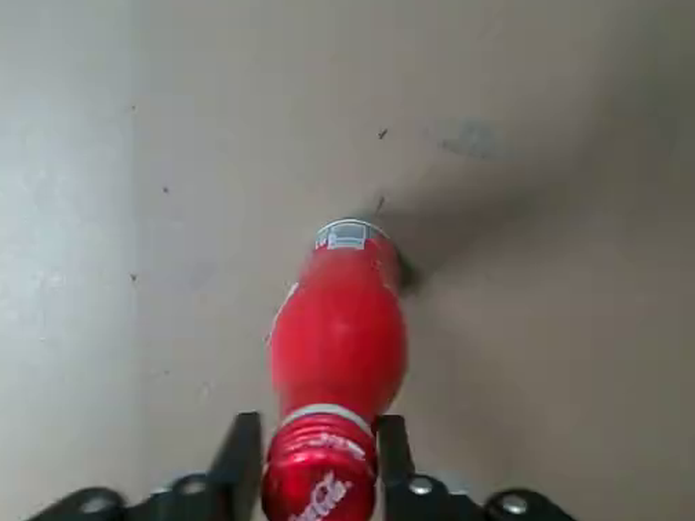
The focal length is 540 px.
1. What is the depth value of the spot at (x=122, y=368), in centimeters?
32.7
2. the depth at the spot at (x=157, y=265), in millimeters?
306
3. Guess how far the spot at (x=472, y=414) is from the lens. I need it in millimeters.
325
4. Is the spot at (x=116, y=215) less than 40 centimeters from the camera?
Yes.
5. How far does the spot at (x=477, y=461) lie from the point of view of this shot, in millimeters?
334
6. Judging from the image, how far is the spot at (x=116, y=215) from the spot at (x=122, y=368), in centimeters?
9.6
